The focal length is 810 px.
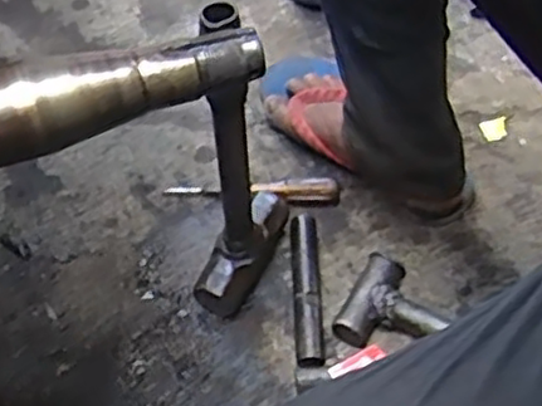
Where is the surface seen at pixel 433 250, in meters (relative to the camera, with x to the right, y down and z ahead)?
(0.164, 0.049, 0.831)

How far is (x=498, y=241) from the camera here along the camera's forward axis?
2.749ft

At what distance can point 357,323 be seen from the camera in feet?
2.471

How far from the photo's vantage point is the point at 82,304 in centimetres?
79.6

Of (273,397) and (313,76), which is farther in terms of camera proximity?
(313,76)

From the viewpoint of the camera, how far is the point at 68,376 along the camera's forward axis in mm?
751

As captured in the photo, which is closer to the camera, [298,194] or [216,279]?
[216,279]

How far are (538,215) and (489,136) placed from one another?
11.2 centimetres

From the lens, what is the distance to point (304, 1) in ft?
3.327

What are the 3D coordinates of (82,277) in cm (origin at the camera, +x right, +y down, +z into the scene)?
(-19.2, 7.6, 81.4)

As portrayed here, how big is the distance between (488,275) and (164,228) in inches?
13.10

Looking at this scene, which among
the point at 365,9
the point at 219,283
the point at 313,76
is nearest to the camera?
the point at 365,9

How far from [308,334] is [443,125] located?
0.232m

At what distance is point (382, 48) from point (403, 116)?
0.069 m

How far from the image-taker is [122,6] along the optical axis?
1039 mm

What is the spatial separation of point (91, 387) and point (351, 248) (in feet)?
0.967

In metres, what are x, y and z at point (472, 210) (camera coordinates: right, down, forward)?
(0.209, 0.008, 0.860)

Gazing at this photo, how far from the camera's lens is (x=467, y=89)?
955mm

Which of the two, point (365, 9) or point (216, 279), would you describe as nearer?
point (365, 9)

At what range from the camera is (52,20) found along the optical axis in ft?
3.360

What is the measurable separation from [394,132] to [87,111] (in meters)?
0.450

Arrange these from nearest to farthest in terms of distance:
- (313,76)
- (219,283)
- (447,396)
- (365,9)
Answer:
(447,396)
(365,9)
(219,283)
(313,76)

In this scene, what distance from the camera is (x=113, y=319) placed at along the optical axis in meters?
0.787
